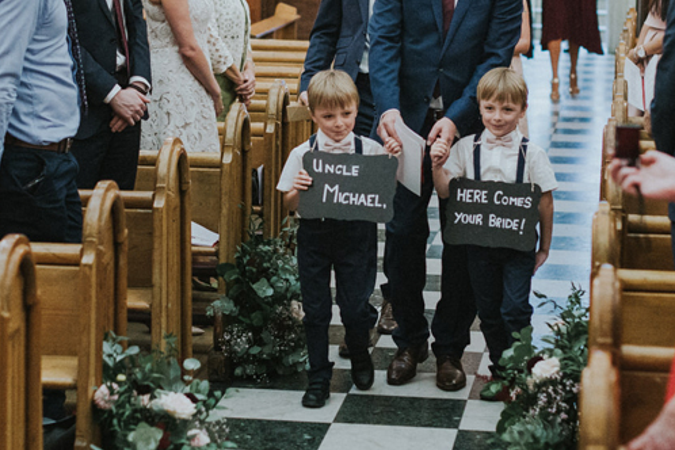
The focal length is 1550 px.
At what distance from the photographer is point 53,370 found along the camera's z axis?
13.3ft

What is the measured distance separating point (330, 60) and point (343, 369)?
1136 millimetres

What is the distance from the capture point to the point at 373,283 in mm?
5285

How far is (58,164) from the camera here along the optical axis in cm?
446

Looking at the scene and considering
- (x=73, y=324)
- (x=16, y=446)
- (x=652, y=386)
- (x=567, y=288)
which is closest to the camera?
(x=652, y=386)

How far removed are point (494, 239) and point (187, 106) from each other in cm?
149

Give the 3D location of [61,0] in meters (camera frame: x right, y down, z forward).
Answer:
(-0.78, -0.64, 4.39)

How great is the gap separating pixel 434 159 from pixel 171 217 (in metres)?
0.94

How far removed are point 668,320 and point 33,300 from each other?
4.78 ft

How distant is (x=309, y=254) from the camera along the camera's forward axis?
5.19m

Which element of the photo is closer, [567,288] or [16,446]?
[16,446]

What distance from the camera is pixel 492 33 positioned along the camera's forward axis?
528 centimetres

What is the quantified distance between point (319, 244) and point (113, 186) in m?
1.28

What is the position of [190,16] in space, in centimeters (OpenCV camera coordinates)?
(-55, -78, 577)

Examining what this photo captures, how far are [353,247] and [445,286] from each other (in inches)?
14.7

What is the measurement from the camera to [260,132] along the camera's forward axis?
21.1 feet

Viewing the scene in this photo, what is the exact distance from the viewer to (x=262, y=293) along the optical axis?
5.49 m

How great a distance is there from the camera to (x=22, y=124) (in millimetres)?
4318

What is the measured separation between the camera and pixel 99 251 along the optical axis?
155 inches

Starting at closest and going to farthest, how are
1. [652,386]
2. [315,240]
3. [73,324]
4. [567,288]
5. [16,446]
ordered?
[652,386] → [16,446] → [73,324] → [315,240] → [567,288]

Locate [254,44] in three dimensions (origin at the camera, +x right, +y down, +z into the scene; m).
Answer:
(-0.50, -1.09, 9.27)

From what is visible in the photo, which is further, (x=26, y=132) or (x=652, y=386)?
(x=26, y=132)

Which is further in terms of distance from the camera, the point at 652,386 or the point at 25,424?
the point at 25,424
